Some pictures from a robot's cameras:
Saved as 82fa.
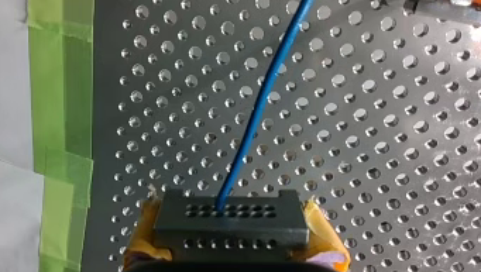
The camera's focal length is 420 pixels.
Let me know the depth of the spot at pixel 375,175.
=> 31 centimetres
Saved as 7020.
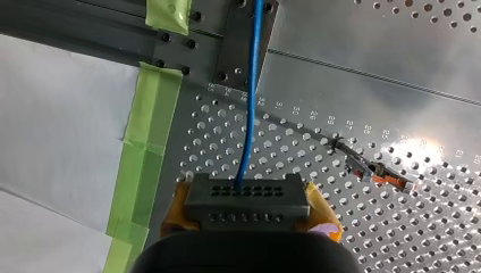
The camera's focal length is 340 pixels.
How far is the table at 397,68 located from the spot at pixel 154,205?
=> 32 centimetres
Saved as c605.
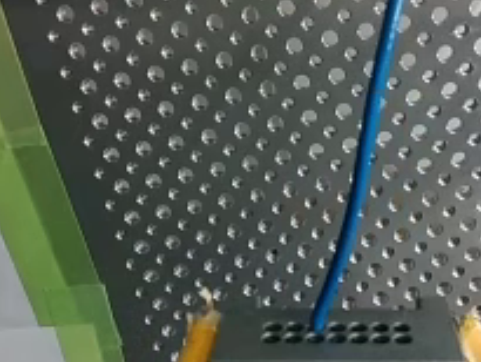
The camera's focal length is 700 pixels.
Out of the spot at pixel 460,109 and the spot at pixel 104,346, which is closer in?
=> the spot at pixel 460,109
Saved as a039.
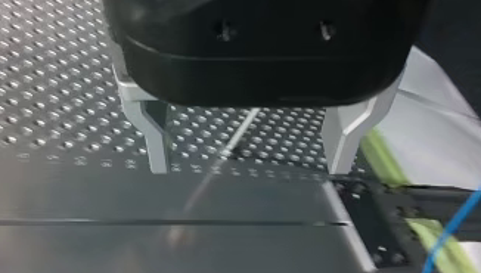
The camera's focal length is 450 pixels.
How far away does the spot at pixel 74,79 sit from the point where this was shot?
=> 40 centimetres
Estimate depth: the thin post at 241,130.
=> 40 centimetres
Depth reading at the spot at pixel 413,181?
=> 55 centimetres
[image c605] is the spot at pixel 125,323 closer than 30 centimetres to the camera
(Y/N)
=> N
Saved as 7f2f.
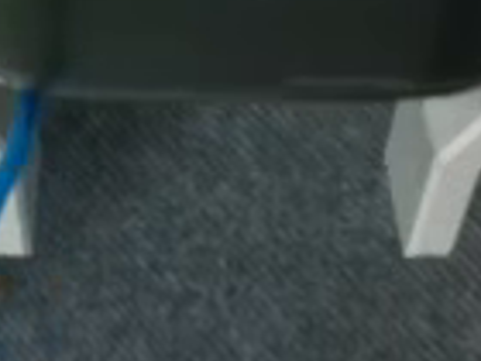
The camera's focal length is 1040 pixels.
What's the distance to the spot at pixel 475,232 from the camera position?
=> 41 centimetres
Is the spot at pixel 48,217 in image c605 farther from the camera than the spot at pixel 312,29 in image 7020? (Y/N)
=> Y
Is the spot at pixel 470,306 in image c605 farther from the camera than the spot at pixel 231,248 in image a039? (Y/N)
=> Y
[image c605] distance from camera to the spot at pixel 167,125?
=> 42 centimetres
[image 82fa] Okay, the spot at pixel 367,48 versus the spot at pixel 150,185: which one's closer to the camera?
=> the spot at pixel 367,48
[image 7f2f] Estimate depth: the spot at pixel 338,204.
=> 42 centimetres
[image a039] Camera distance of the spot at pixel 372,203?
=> 48 centimetres
